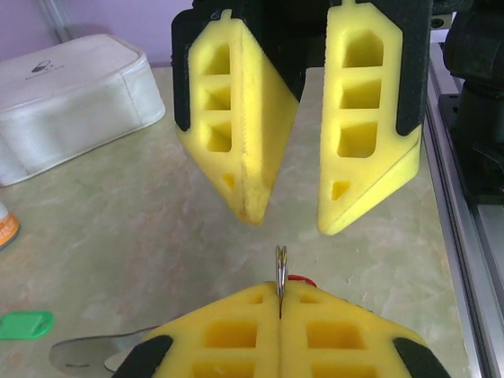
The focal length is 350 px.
How long is a straight line from the fingertips to the green-tagged key, in centimeters? Digits only.
29.0

